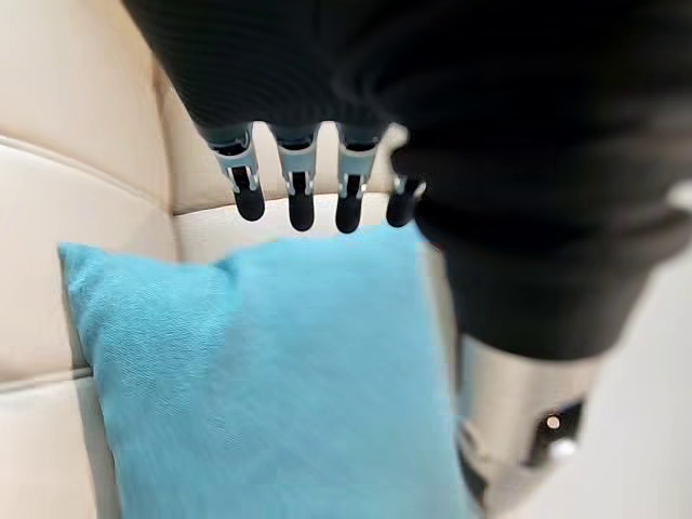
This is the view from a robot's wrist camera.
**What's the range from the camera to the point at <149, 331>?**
24.2 cm

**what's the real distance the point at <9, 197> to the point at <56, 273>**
5.7 cm

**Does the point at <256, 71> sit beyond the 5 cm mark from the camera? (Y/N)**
Y

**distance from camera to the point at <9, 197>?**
22.7 cm

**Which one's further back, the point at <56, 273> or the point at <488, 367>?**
the point at <56, 273>

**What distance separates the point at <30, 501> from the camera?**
20.3 cm

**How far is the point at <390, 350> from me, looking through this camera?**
28.7 cm

